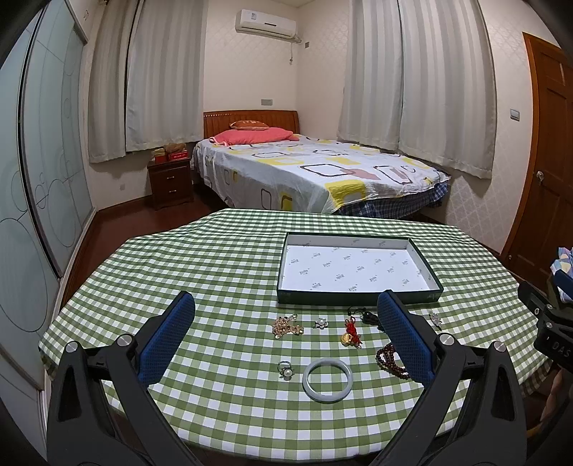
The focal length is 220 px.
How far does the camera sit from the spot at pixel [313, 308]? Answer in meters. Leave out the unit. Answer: 0.37
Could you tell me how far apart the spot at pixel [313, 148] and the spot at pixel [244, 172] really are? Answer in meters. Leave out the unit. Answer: 0.76
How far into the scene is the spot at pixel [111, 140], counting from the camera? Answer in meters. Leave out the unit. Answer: 1.61
